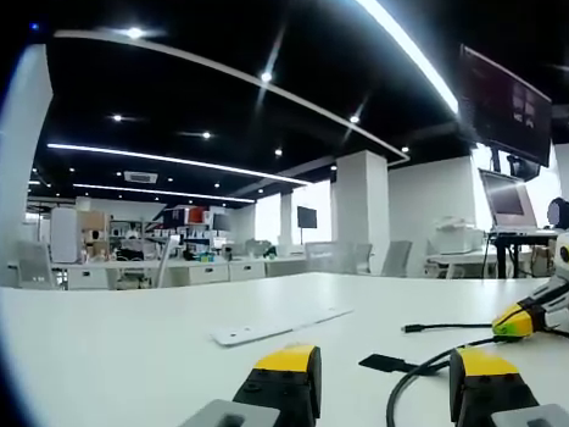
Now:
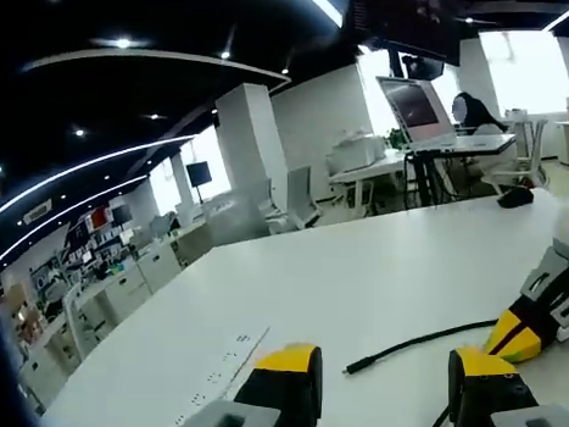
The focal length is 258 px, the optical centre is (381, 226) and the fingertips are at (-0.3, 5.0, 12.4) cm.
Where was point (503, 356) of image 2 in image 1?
[500, 331]
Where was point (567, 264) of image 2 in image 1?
[563, 282]
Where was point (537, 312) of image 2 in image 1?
[535, 307]
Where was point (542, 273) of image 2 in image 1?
[545, 287]
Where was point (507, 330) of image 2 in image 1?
[509, 313]
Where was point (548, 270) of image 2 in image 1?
[549, 285]
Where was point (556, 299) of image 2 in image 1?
[553, 298]
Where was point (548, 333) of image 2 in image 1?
[539, 319]
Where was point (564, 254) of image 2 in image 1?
[561, 274]
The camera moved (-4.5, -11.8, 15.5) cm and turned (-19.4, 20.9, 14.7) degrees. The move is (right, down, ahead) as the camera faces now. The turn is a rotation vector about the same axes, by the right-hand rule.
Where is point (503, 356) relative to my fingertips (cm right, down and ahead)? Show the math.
Same point in image 1: (500, 331)
Lens distortion: too large to triangulate
Estimated depth: about 17.5 cm
Right of the camera: about 10.0 cm
Down from the camera: about 10.7 cm
Offset = (right, down, depth) - fingertips = (10.0, 10.7, 17.5) - (-0.3, 5.0, 12.4) = (10.3, 5.7, 5.1) cm
If I closed now, would that point be between the fingertips? no
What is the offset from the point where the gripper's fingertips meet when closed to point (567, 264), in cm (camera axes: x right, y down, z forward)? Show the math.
Same point in image 1: (563, 282)
Lens distortion: too large to triangulate
Estimated depth: about 19.8 cm
Right of the camera: about 17.7 cm
Down from the camera: about 3.6 cm
Offset = (right, down, depth) - fingertips = (17.7, 3.6, 19.8) - (-0.3, 5.0, 12.4) = (18.0, -1.4, 7.4) cm
If I closed now, would that point be between the fingertips? no
